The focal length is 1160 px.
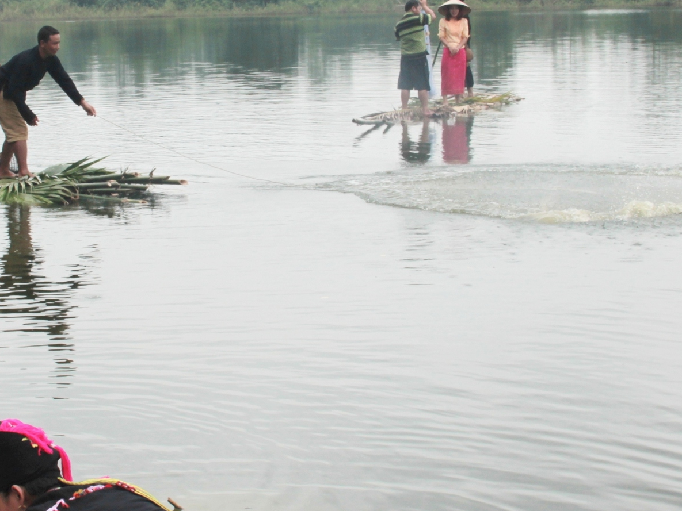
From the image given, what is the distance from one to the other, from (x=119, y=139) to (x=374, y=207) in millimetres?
6130

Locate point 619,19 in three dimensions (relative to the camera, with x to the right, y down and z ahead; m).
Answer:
(11.47, -9.79, 49.36)

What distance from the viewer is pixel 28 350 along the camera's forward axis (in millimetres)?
6191

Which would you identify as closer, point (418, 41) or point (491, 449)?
point (491, 449)

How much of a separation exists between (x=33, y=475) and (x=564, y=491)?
2312mm

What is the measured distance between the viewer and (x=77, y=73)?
27.5m

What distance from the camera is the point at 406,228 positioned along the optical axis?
30.6ft

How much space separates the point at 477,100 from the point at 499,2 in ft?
164

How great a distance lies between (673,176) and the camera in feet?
37.3

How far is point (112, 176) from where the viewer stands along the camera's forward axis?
35.7 ft

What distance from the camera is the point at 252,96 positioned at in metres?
20.9

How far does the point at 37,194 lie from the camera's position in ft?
34.5

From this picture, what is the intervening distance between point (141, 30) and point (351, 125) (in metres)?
36.3

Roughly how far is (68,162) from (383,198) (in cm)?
397

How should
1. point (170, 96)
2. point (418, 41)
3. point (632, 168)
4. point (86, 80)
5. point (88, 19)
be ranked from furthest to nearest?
point (88, 19) → point (86, 80) → point (170, 96) → point (418, 41) → point (632, 168)

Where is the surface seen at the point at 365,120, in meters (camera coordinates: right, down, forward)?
(0.33, -1.89, 16.36)

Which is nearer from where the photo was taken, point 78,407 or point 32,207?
point 78,407

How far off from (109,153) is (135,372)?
844 centimetres

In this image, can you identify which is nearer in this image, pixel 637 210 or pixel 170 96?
pixel 637 210

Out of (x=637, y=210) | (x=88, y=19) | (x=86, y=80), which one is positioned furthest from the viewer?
(x=88, y=19)

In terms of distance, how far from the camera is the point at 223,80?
24.4 m

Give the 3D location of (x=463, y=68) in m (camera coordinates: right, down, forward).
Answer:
(1.87, -2.90, 18.13)

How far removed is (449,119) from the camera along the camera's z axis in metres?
16.9
